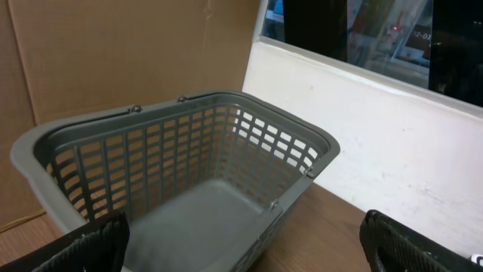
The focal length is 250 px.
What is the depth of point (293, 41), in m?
0.761
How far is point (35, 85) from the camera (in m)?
0.395
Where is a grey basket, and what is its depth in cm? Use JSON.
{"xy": [205, 162], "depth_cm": 61.9}
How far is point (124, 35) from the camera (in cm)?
46.8
